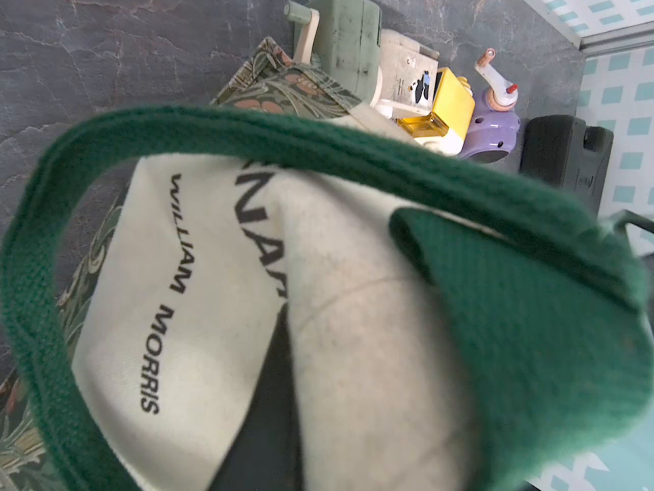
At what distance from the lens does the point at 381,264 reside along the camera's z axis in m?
0.077

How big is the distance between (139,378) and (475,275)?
0.392 ft

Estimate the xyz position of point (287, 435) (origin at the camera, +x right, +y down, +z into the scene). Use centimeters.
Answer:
(-0.7, 3.2, 6.2)

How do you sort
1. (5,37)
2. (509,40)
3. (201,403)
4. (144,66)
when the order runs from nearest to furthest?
(201,403) < (5,37) < (144,66) < (509,40)

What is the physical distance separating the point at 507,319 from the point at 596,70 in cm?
102.0

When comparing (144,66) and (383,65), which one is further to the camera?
(383,65)

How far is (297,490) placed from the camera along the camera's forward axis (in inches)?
2.25

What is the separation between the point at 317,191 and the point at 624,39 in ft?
3.296

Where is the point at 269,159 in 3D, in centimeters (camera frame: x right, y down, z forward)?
(-1.5, -2.1, 8.9)

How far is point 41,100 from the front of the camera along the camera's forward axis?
0.212m

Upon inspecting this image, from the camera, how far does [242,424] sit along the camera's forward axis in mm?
64

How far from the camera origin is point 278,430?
63 mm

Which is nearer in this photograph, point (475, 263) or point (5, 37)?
point (475, 263)

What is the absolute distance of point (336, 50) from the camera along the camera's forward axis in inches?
12.21

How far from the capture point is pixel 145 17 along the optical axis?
257 mm

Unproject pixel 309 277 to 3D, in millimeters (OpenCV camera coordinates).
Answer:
(-4, 7, 77)

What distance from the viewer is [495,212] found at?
74mm

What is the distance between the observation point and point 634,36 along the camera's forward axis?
76.4 centimetres

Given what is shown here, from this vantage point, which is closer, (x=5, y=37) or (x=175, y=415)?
(x=175, y=415)

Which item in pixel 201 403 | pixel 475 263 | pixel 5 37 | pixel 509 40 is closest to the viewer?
pixel 475 263

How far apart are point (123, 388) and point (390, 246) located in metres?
0.112

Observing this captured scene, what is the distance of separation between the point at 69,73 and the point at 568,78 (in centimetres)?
94.2
